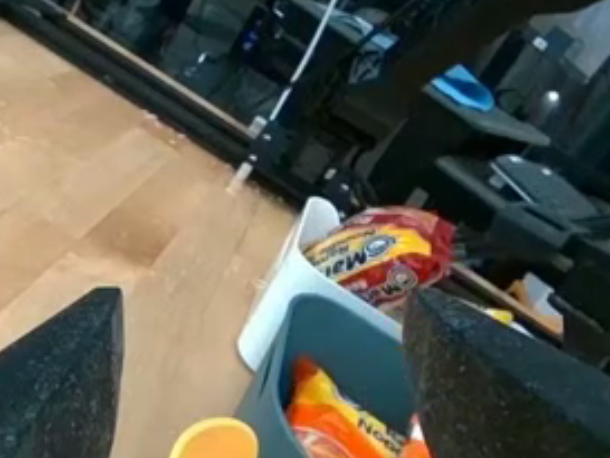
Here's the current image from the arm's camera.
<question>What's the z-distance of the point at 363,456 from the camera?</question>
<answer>Depth: 35.4 centimeters.</answer>
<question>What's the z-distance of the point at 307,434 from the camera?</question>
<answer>Depth: 34.6 centimeters.</answer>
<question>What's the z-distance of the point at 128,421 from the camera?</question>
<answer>Depth: 35.5 centimeters.</answer>
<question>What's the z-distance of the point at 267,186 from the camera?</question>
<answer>Depth: 77.3 centimeters.</answer>
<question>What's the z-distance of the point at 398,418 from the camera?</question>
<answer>Depth: 41.7 centimeters.</answer>
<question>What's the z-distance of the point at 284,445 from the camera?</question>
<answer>Depth: 27.6 centimeters.</answer>
